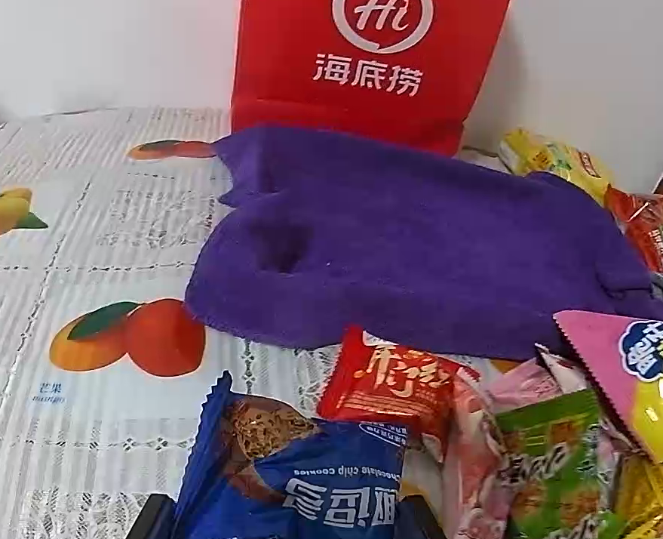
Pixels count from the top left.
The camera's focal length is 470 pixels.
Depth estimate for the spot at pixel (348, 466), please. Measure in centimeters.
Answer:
10.8 centimeters, roughly.
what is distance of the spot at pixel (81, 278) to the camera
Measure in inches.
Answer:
9.7 inches, roughly.
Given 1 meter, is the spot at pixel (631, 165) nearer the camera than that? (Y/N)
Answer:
Y
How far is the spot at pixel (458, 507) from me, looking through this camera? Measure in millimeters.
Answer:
Depth: 165 millimeters.
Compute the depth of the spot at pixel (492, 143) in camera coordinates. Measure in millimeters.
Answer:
585 millimeters.
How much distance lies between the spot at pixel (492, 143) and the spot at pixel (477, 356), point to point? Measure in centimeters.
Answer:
41.9 centimeters or so.
